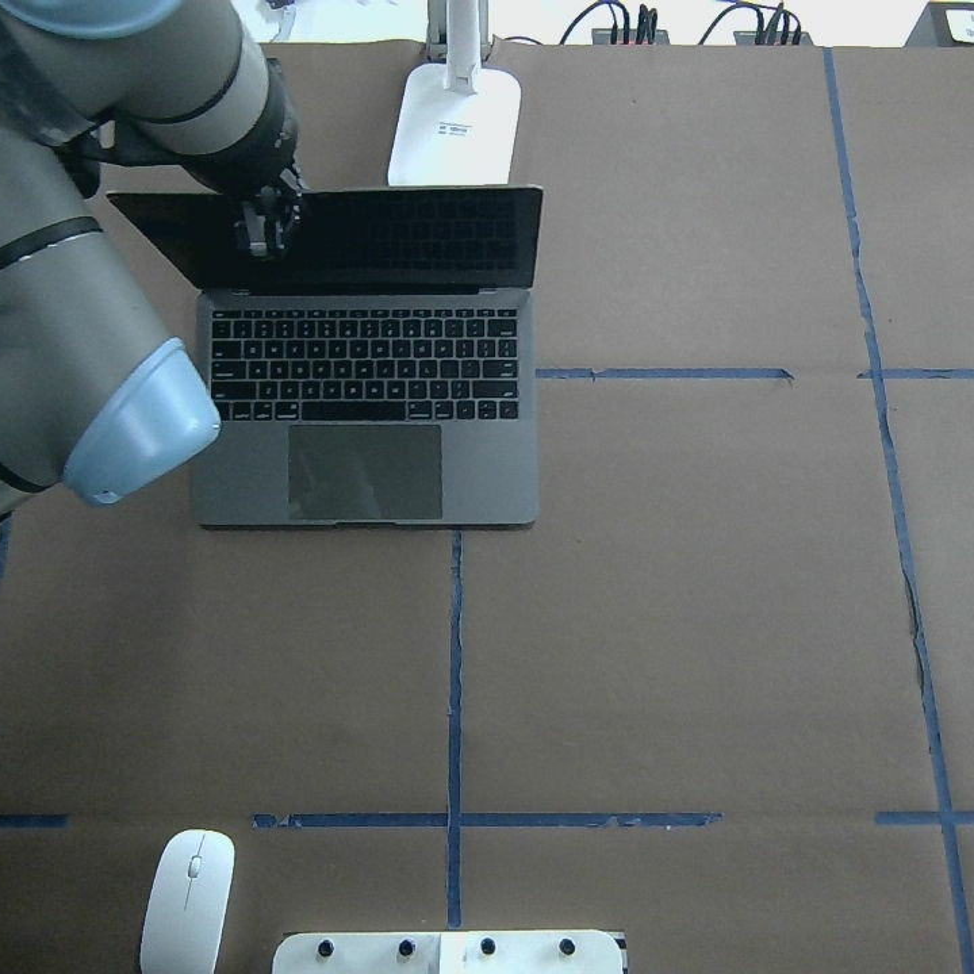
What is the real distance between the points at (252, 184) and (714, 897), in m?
0.616
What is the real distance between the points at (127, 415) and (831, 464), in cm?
66.1
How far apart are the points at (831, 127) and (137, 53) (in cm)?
83.2
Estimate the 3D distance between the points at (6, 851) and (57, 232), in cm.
55.8
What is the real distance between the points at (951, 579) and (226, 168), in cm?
68.3
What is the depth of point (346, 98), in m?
1.019
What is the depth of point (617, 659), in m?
0.802
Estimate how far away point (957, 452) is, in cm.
86.8
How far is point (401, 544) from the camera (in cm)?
83.9
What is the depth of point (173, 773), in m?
0.767
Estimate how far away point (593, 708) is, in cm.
79.0
